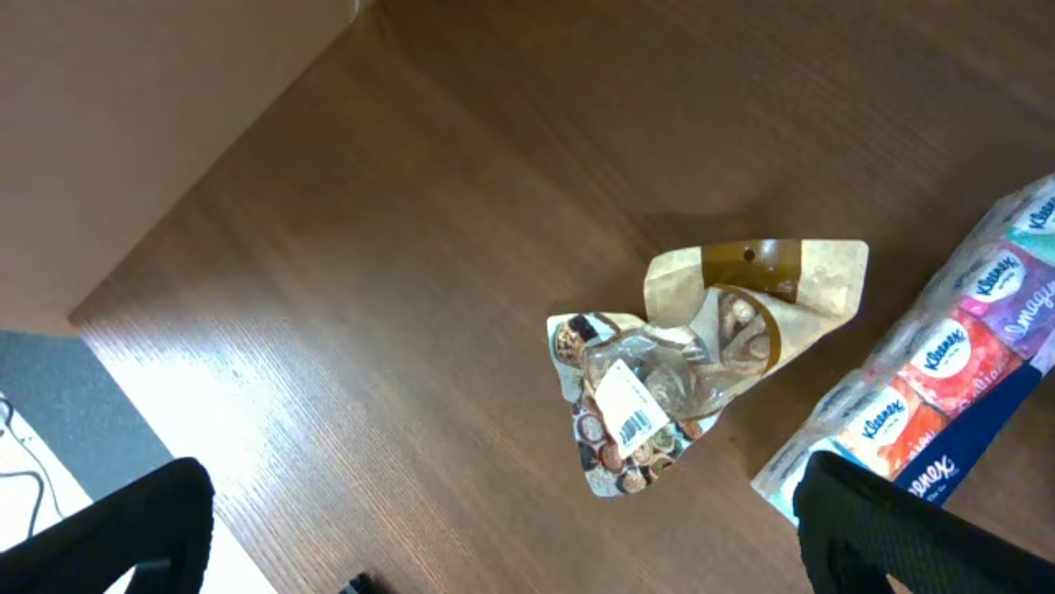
**Would lifting the snack bag at pixel column 745, row 297 straight up in the picture leave it on the left side of the image?**
No

**If the snack bag at pixel column 745, row 297 were pushed a little toward the right edge of the frame, would it get farther from the centre?**
Yes

**Would you advise leaving a bigger empty area for the red packet at pixel column 961, row 362 than for the snack bag at pixel column 745, row 297 on a desk?**
No

**To fill a windowsill from end to end, which would you need a smaller number of, the red packet at pixel column 961, row 362 or the snack bag at pixel column 745, row 297?**
The snack bag

**Is a rightward sweep from the image centre the one that risks meeting the red packet at pixel column 961, row 362?**
Yes

